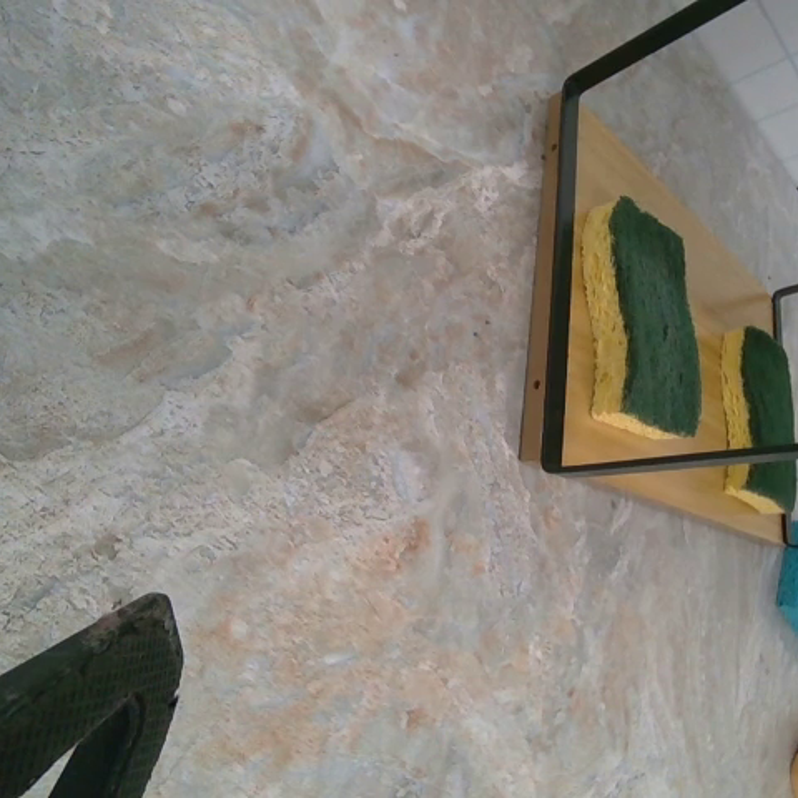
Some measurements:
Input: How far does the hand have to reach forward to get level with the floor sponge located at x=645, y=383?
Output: 8.1 inches
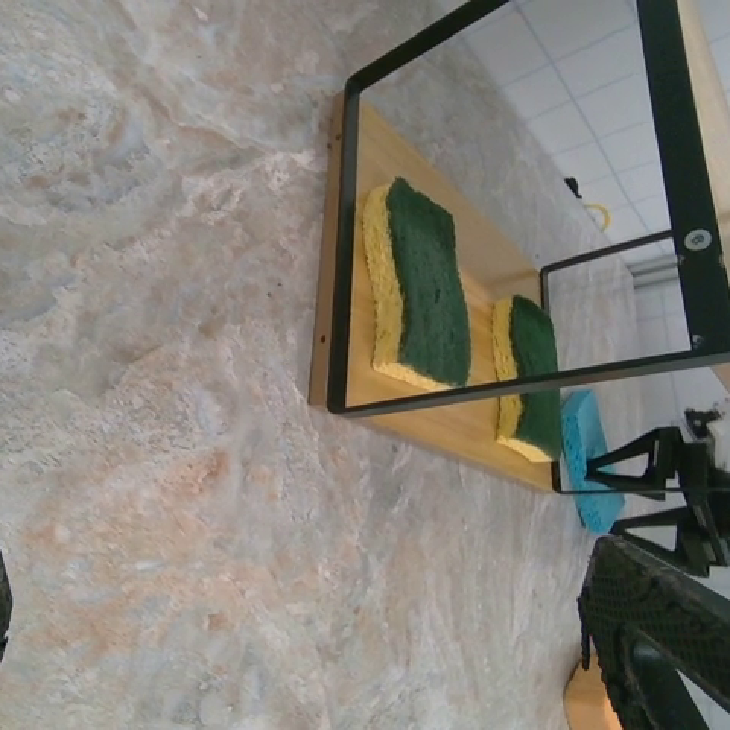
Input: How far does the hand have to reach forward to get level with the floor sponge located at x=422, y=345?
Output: 8.8 inches
